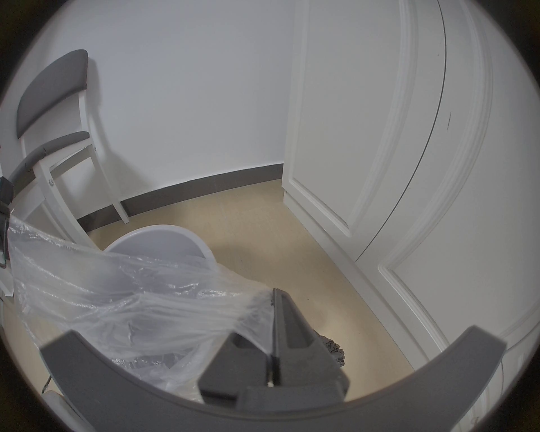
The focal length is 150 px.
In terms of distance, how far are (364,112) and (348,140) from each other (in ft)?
0.216

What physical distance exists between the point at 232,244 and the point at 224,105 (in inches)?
21.03

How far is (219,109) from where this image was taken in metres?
0.474

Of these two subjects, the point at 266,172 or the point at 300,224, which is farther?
the point at 266,172

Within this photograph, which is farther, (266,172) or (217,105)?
(266,172)

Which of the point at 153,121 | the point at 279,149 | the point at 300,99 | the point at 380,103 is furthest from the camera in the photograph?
the point at 279,149

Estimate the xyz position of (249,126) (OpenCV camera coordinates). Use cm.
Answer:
(-8.9, -39.1, 57.1)

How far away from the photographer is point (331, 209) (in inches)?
14.66

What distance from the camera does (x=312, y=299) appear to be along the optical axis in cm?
34.9

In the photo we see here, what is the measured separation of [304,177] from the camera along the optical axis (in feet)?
1.440

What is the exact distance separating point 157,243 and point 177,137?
0.475 metres

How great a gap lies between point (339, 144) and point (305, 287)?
1.216 feet

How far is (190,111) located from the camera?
43.2cm

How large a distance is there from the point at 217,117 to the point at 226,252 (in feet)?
1.688

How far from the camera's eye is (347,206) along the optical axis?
31.5 cm

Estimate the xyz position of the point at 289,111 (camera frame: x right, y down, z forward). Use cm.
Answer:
(6.2, -33.0, 39.6)

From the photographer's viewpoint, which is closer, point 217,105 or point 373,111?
point 373,111

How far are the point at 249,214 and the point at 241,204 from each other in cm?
7.2

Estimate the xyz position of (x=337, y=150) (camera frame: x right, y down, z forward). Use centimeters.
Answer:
(15.3, -14.8, 29.2)

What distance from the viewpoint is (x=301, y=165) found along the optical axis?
1.436 ft

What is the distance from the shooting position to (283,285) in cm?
37.8

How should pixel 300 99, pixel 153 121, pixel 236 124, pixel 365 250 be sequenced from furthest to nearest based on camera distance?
pixel 236 124 > pixel 153 121 > pixel 300 99 > pixel 365 250

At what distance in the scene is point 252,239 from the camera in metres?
0.495
